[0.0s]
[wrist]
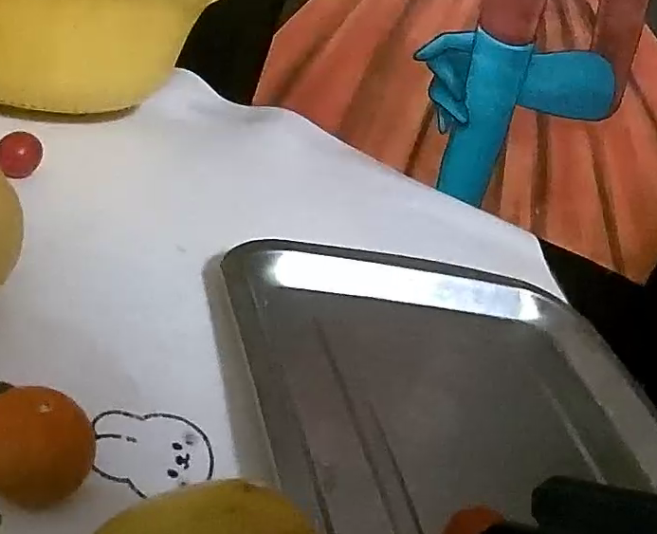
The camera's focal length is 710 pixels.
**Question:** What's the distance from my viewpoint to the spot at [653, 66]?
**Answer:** roughly 805 millimeters

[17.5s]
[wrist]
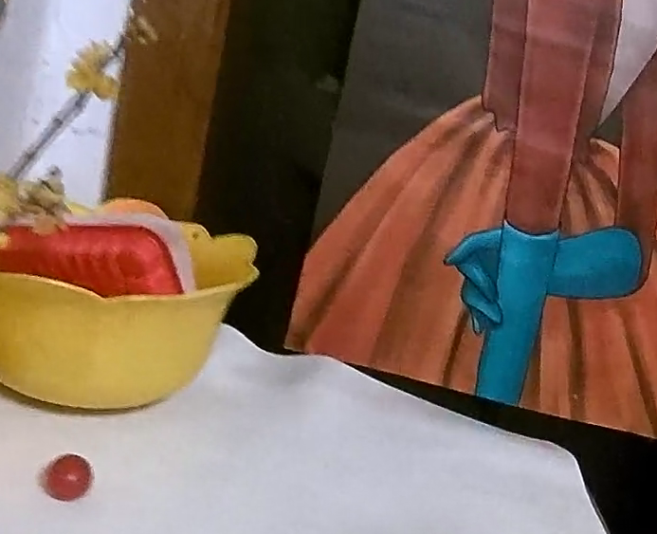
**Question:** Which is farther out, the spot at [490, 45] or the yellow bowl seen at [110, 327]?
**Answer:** the spot at [490, 45]

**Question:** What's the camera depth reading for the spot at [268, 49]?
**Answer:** roughly 749 millimeters

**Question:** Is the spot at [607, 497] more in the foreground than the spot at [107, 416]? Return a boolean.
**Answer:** false

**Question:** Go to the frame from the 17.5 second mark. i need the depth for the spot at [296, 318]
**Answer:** roughly 832 millimeters

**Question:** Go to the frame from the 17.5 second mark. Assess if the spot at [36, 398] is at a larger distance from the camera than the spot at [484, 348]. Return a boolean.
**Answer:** false

